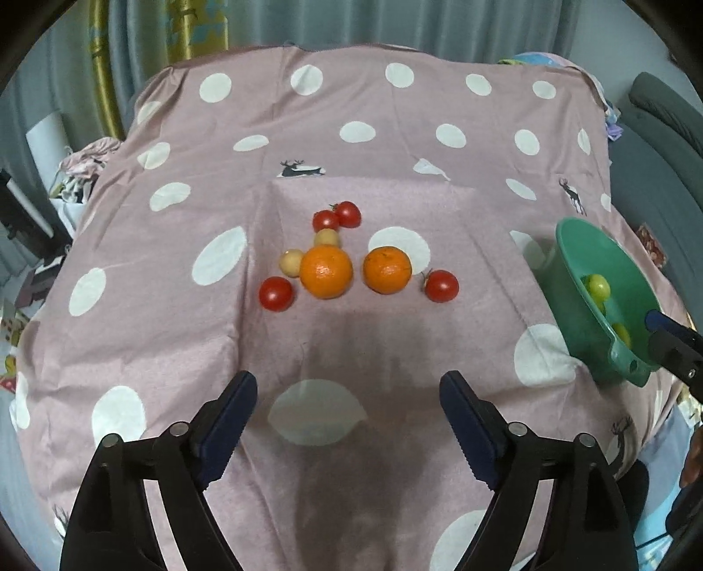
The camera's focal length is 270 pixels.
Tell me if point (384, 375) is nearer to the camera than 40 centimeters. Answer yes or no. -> yes
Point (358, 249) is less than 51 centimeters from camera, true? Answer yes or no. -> yes
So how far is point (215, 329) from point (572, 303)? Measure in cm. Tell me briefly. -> In the real scene, point (215, 329) and point (572, 303) are separated by 29.5 centimeters, point to point.
